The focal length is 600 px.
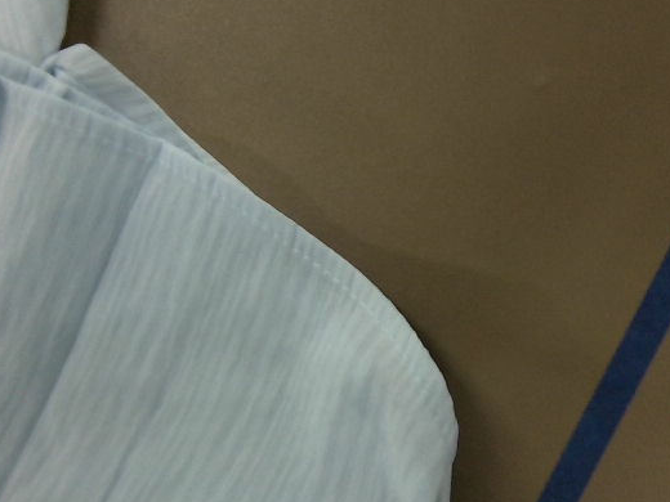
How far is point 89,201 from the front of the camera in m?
0.183

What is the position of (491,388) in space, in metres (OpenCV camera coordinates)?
(0.045, 0.039, 0.170)

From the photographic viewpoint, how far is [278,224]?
0.177 m

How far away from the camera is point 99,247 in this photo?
7.22 inches

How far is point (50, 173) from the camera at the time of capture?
183mm

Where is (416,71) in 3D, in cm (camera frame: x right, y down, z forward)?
(2.4, -5.4, 17.5)

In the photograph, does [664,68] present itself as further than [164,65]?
No

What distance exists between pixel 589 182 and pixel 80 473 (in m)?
0.174

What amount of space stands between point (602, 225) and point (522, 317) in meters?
0.034

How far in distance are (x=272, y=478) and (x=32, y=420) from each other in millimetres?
77

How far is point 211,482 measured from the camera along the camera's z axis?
17.7 centimetres

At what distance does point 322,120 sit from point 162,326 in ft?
0.257

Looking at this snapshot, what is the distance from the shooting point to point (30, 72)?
183 mm

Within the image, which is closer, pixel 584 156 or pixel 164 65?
pixel 584 156

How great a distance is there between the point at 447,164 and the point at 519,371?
6.3 cm

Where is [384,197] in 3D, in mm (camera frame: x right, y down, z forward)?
(15, -16, 176)

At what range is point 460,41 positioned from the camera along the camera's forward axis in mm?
173

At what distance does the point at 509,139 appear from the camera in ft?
0.559

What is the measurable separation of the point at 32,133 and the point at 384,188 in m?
0.108

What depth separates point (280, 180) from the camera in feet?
0.594
